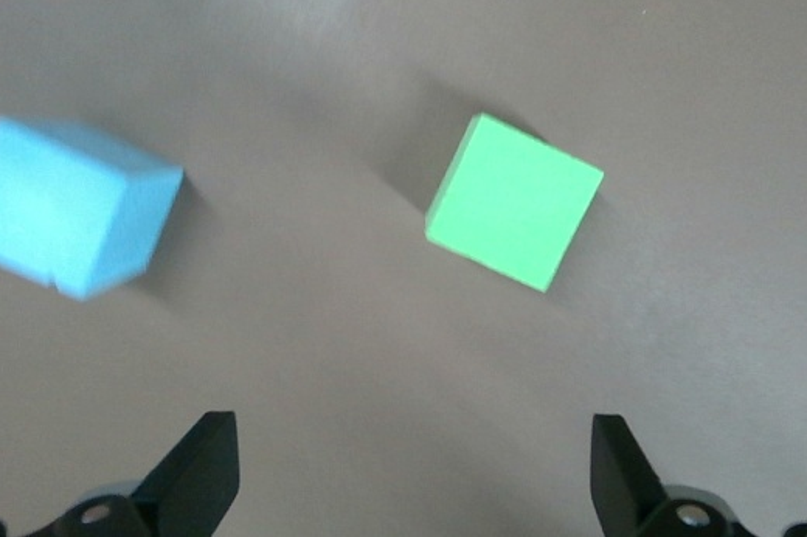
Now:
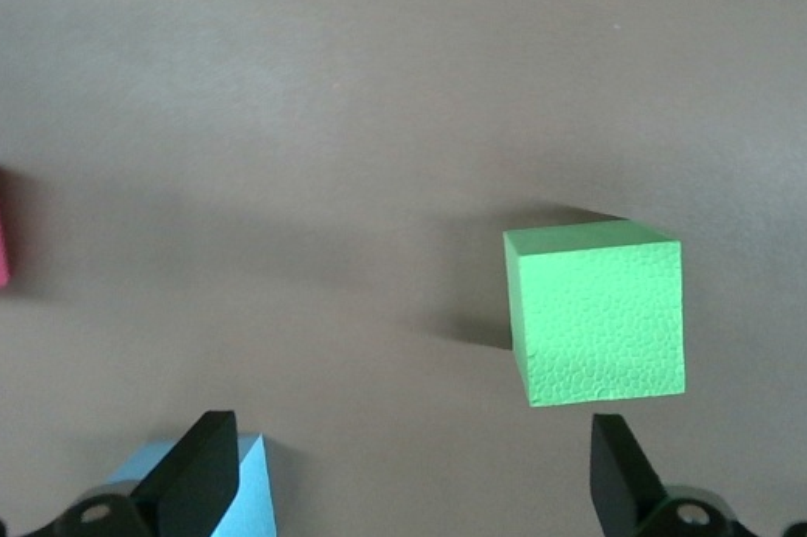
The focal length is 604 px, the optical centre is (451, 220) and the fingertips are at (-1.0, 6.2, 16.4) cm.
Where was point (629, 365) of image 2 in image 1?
[516, 247]
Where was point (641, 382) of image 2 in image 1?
[518, 265]
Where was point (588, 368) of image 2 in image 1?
[485, 232]
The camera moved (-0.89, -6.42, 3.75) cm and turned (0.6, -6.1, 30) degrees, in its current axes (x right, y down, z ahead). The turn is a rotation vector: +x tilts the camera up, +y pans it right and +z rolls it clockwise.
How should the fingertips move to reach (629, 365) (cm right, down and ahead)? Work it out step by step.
Match in image 1: (516, 247)
Lens distortion: small
With the camera's turn undone = (516, 247) rotated by (-0.6, 6.1, -30) degrees = (586, 200)
Parallax in y = 200 - 365 = -165 px
Pixels from centre = 200 - 220 = -20 px
Depth = (focal length * move down - pixels from centre * move ahead) / parallax = (604 * (-6.42) - (-20) * 3.75) / (-165) = (-3877.68 - (-75)) / (-165) = -3802.68 / (-165) = 23.0 cm
Right of the camera = (x - centre x) * depth / focal length = (629 - 451) * 23.0 / 604 = 6.8 cm
Down from the camera = (y - centre y) * depth / focal length = (365 - 220) * 23.0 / 604 = 5.5 cm
From the fingertips = (right, down, depth) - fingertips = (6.8, 5.5, 23.0) - (-1.0, 6.2, 16.4) = (7.8, -0.7, 6.6) cm
Would closing now pinch that exact spot? no
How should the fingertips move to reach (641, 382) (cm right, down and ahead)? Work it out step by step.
Match in image 1: (518, 265)
Lens distortion: small
With the camera's turn undone = (518, 265) rotated by (-0.6, 6.1, -30) degrees = (597, 215)
Parallax in y = 215 - 382 = -167 px
Pixels from centre = 215 - 220 = -5 px
Depth = (focal length * move down - pixels from centre * move ahead) / parallax = (604 * (-6.42) - (-5) * 3.75) / (-167) = (-3877.68 - (-18.75)) / (-167) = -3858.93 / (-167) = 23.1 cm
Right of the camera = (x - centre x) * depth / focal length = (641 - 451) * 23.1 / 604 = 7.3 cm
Down from the camera = (y - centre y) * depth / focal length = (382 - 220) * 23.1 / 604 = 6.2 cm
From the fingertips = (right, down, depth) - fingertips = (7.3, 6.2, 23.1) - (-1.0, 6.2, 16.4) = (8.3, 0.0, 6.7) cm
Would closing now pinch that exact spot? no
